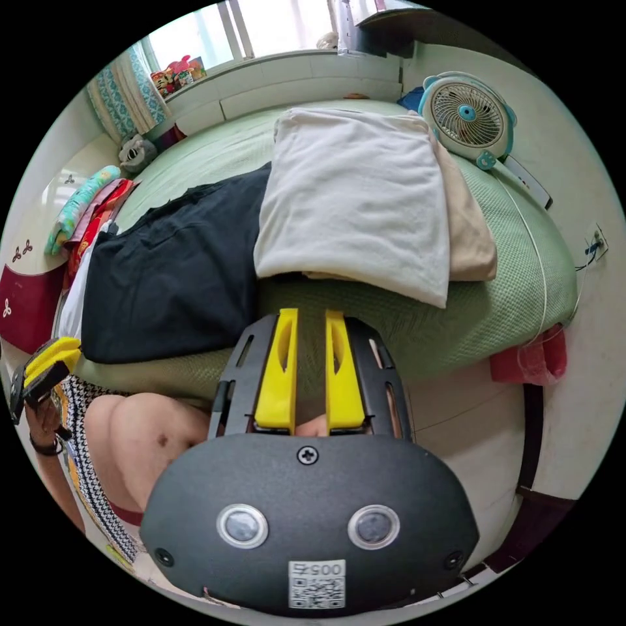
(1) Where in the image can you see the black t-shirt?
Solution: (170, 281)
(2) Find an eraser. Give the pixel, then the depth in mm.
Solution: not in the image
